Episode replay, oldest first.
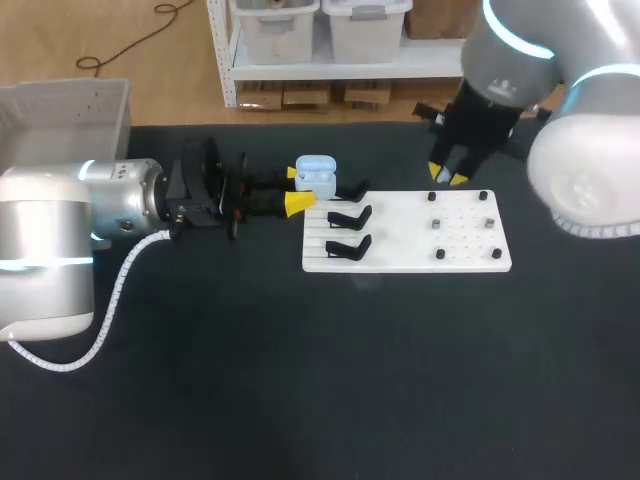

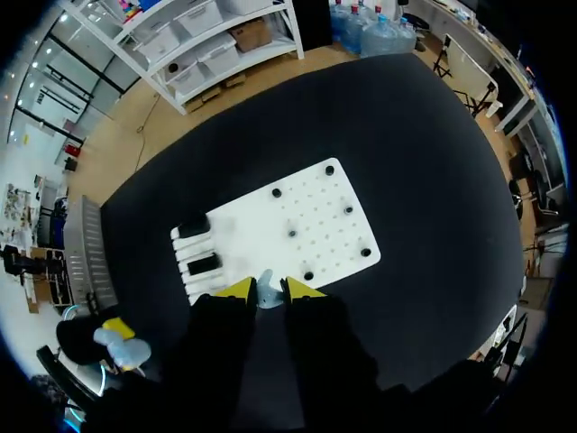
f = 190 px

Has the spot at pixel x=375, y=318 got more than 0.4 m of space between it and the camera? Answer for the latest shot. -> no
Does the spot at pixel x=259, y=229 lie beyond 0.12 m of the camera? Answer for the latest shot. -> yes
